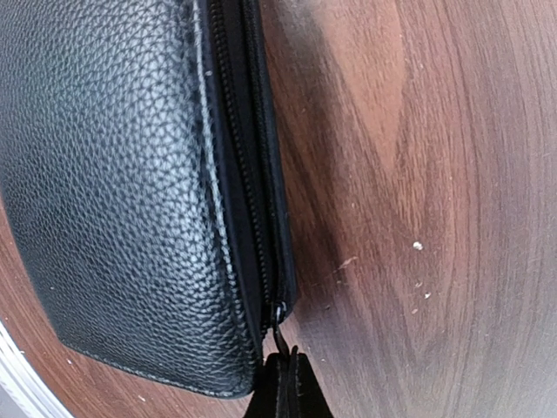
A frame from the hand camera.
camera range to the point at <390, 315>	4 in
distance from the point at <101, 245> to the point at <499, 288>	5 in
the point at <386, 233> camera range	4 in
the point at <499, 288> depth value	4 in
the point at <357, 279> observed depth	4 in
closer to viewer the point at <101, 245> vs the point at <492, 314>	the point at <101, 245>
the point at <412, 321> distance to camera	4 in
